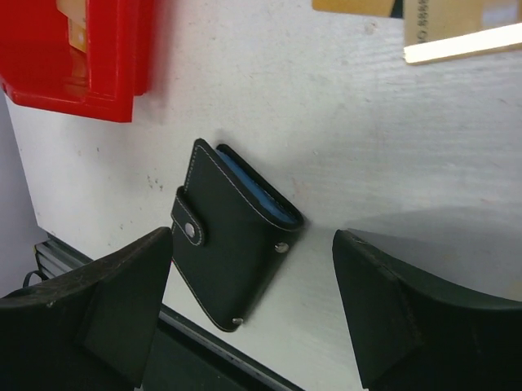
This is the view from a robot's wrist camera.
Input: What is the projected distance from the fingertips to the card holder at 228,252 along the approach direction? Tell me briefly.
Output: I'd say 0.009 meters.
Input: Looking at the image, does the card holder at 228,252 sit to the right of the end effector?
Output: no
